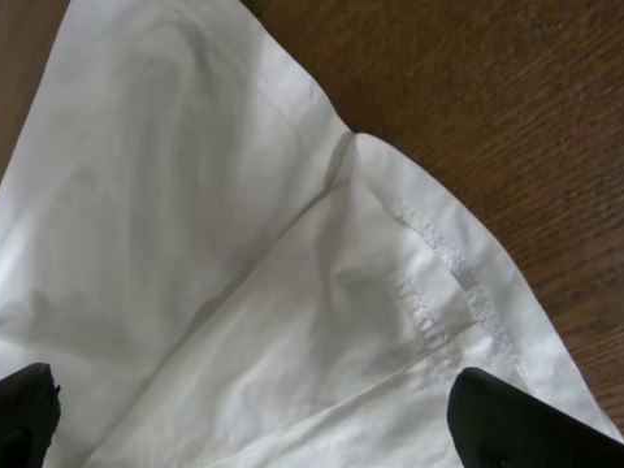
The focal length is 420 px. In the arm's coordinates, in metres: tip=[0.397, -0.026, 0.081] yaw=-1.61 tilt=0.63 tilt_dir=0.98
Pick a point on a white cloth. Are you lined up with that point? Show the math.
White cloth: at (255, 287)
Spot straight below the gripper: (371, 299)
Offset right in the image ≈ -0.055 m
Offset up in the image ≈ -0.002 m
Image right, in the arm's axes = (cos(yaw), sin(yaw)) = (cos(-1.61), sin(-1.61)) = (-0.039, -0.999)
Image up, in the arm's axes = (-sin(yaw), cos(yaw)) = (0.999, -0.039)
Move = offset right × image right + offset up × image up = -0.055 × (-0.039, -0.999) + (-0.002) × (0.999, -0.039) = (0.000, 0.055) m
New position = tip + move = (0.397, -0.026) + (0.000, 0.055) = (0.397, 0.029) m
Distance to move = √(0.000² + 0.055²) = 0.055 m
Lined up (within 0.02 m)? 0.055 ≥ 0.02, so no
